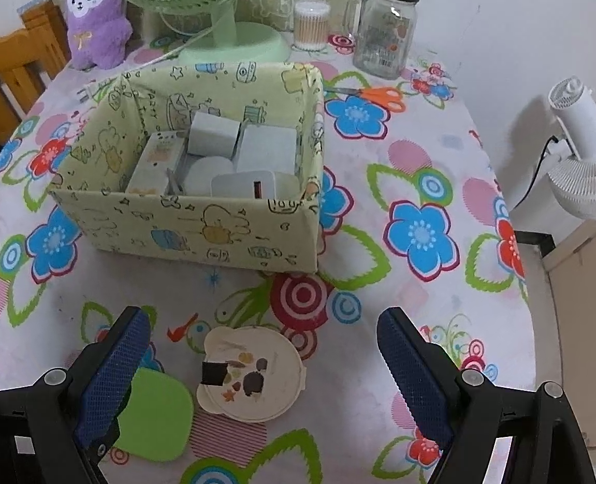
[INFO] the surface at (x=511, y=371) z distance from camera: 0.234 m
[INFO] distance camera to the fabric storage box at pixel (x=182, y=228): 0.204 m
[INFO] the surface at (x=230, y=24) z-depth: 0.379 m
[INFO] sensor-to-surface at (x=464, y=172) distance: 0.342 m
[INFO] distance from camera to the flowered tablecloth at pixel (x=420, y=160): 0.343 m
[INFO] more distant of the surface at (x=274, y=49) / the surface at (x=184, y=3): the surface at (x=274, y=49)
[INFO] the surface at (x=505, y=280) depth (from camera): 0.277 m
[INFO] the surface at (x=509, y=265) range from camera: 0.286 m
